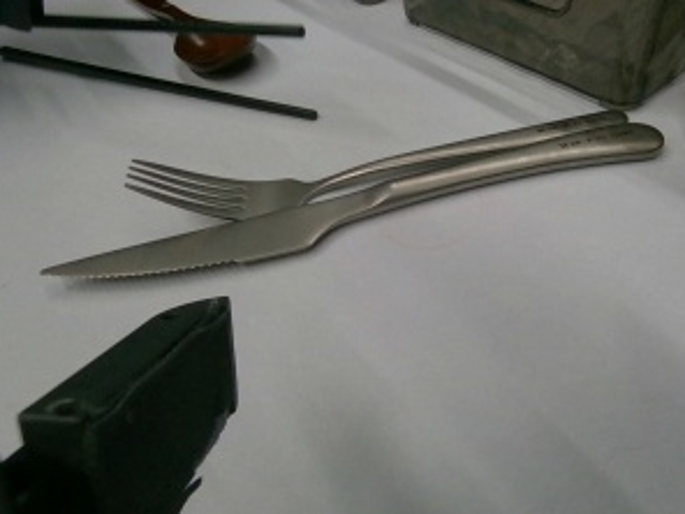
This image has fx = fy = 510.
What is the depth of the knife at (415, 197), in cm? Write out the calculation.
Real size ≈ 20.6 cm
Endpoints: (105, 277), (659, 136)
Size in the image = sqrt((659 - 105)^2 + (277 - 136)^2) = 572 px
Depth = focal length * real size / size in the image = 510 * 20.6 / 572 = 18.4 cm
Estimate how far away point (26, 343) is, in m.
0.167
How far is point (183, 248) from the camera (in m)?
0.180
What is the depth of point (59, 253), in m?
0.194
